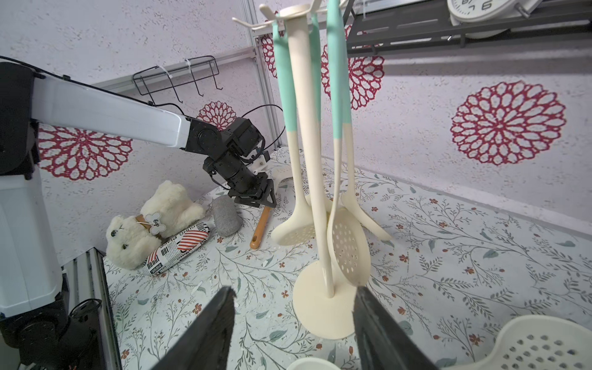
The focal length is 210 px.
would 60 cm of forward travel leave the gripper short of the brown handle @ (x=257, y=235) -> nope
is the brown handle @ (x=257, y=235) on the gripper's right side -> nope
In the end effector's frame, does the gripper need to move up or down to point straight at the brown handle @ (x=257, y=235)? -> down
